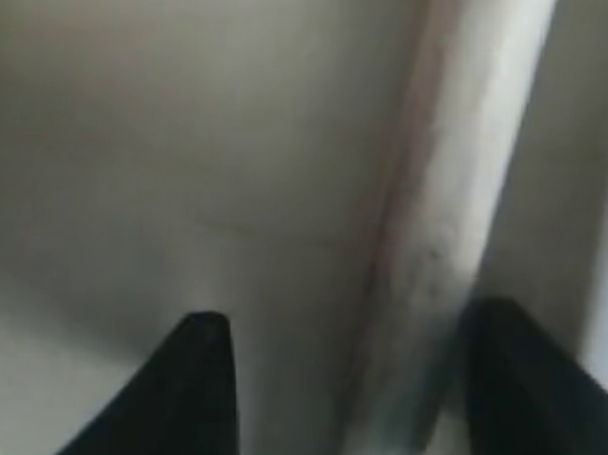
(1) What is the distance between the camera and the point at [97, 164]?
Solution: About 13 cm.
(2) From where the camera sits, does the point at [120, 256] lie nearer than the point at [438, 205]?
Solution: No.
(3) Estimate depth: the point at [287, 211].
Solution: About 13 cm.
(4) How far from the camera would you say the point at [554, 260] is?
Solution: About 12 cm.
(5) Depth reading at the point at [285, 136]?
Solution: About 12 cm.
(6) How far is it from the point at [554, 260] over to the point at [287, 211]?
Solution: About 4 cm.
(7) Checking: how far is the point at [541, 162] from my camera right now?
Solution: About 12 cm.
(8) I'm wondering how far the point at [97, 164] is from the point at [285, 136].
Solution: About 3 cm.
